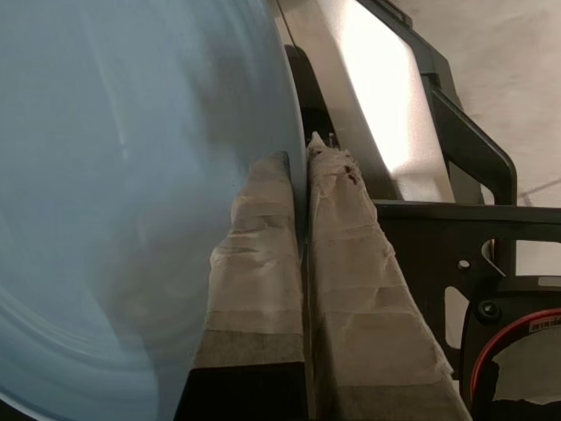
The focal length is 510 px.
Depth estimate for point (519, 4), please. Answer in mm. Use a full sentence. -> Seen from the camera, point (519, 4) lies at a depth of 584 mm.
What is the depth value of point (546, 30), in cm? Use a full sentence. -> Point (546, 30) lies at roughly 57.8 cm from the camera.
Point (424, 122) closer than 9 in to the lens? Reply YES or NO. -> NO.
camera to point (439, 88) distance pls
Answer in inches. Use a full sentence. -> The estimated depth of point (439, 88) from the camera is 18.4 in.
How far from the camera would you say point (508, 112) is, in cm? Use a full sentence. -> Point (508, 112) appears at a camera distance of 63.3 cm.
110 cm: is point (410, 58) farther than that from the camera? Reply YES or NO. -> NO.
